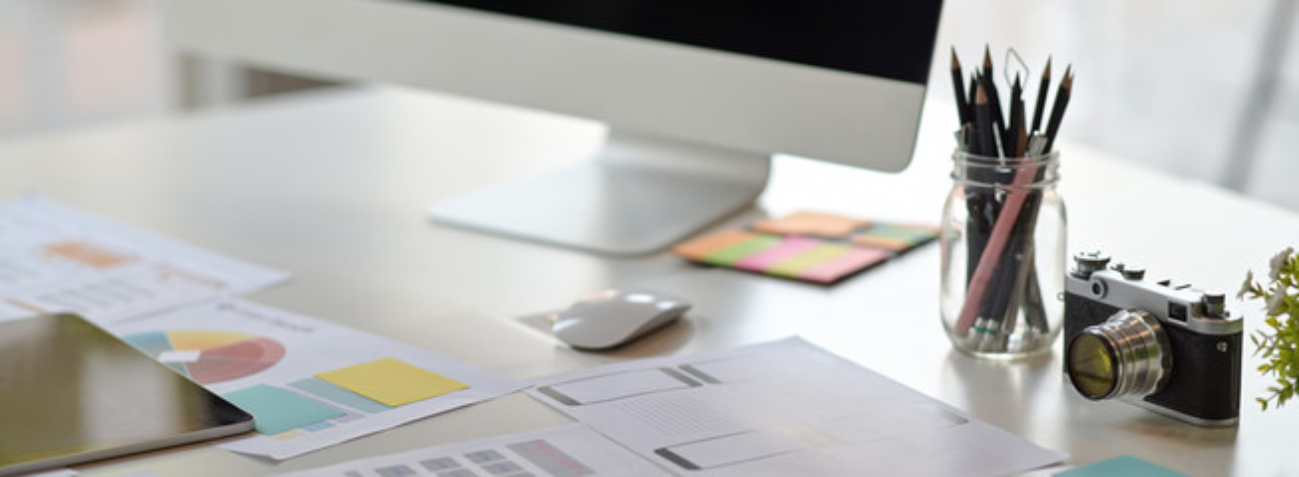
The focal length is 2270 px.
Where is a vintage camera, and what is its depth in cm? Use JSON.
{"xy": [1150, 342], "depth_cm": 125.4}
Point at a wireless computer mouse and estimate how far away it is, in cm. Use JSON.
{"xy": [615, 318], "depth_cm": 141.4}
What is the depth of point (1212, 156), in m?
2.34
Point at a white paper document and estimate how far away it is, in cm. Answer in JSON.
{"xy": [305, 372], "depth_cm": 136.0}
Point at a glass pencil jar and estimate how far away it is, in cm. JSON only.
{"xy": [1003, 255], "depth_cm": 136.0}
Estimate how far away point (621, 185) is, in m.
1.75
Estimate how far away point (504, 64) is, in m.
1.67
